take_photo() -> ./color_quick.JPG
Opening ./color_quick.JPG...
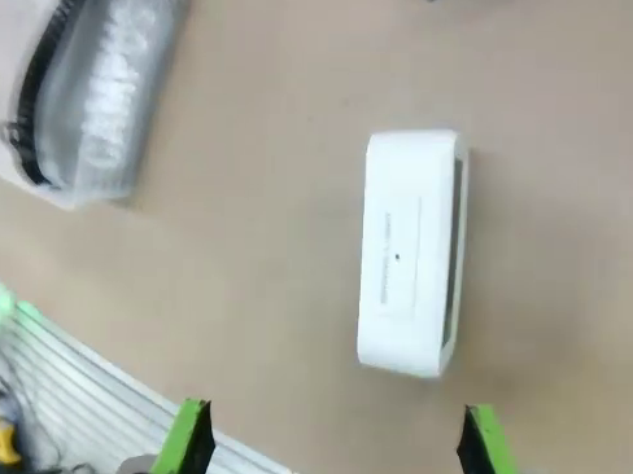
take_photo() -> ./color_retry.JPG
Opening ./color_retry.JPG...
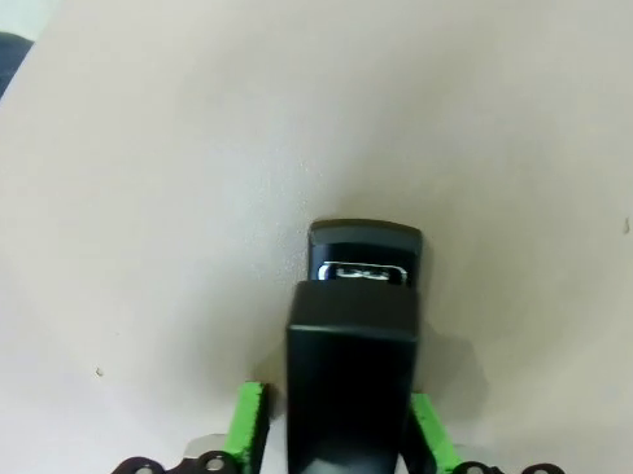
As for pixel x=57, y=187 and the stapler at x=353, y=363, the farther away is pixel x=57, y=187.
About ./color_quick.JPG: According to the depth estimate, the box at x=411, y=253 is 24 cm from the camera.
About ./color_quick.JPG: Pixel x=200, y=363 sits 38 cm from the camera.
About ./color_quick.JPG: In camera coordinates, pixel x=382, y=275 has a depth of 25 cm.
